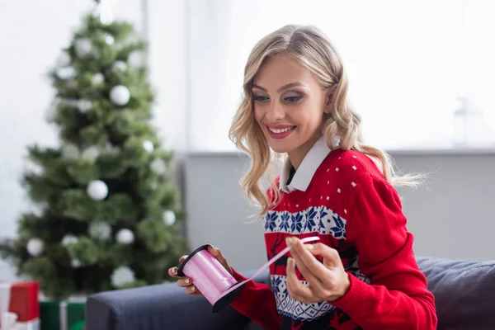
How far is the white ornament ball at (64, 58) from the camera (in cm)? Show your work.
Edges: (62, 51), (62, 66)
Actual size ≈ 7.0 cm
Apparent size = 66 - 51 = 15 px
Focal length ≈ 540 px
Depth = focal length · actual size / apparent size = 540 · 7.0 / 15 = 252.0 cm
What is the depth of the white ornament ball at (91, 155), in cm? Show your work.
Edges: (95, 146), (86, 160)
Actual size ≈ 7.2 cm
Apparent size = √((95 - 86)² + (160 - 146)²) = 17 px
Depth = focal length · actual size / apparent size = 540 · 7.2 / 17 = 228.7 cm
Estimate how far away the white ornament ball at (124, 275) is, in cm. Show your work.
Edges: (110, 278), (134, 278)
Actual size ≈ 10.4 cm
Apparent size = 134 - 110 = 24 px
Depth = focal length · actual size / apparent size = 540 · 10.4 / 24 = 234.0 cm
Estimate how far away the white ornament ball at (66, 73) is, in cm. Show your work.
Edges: (57, 74), (75, 71)
Actual size ≈ 8.5 cm
Apparent size = √((75 - 57)² + (74 - 71)²) = 18 px
Depth = focal length · actual size / apparent size = 540 · 8.5 / 18 = 255.0 cm
